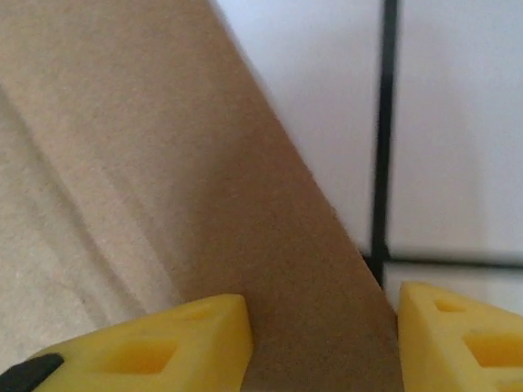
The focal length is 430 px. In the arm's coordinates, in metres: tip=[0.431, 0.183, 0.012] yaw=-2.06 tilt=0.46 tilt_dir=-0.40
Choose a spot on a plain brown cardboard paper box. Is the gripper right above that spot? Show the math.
Plain brown cardboard paper box: pixel (135, 183)
Going straight down, the gripper lands at: (318, 309)
Gap right in the picture ≈ -0.040 m
Gap up in the picture ≈ 0.029 m
Picture right, in the arm's axes = (cos(yaw), sin(yaw)) = (cos(-2.06), sin(-2.06)) = (-0.470, -0.883)
Picture up, in the arm's axes = (-sin(yaw), cos(yaw)) = (0.883, -0.470)
Move = gap right · picture right + gap up · picture up = -0.040 · (-0.470, -0.883) + 0.029 · (0.883, -0.470) = (0.044, 0.022) m
New position = tip + move = (0.431, 0.183) + (0.044, 0.022) = (0.475, 0.205) m
Length of the move = √(0.044² + 0.022²) = 0.049 m
Lined up (within 0.02 m)? 0.049 ≥ 0.02, so no
